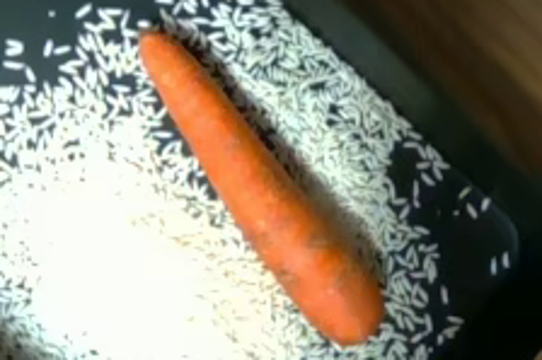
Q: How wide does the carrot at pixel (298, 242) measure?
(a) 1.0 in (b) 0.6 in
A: a
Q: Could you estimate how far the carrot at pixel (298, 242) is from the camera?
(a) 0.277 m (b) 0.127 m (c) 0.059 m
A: a
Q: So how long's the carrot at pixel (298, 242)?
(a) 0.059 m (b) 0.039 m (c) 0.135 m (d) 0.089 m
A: c
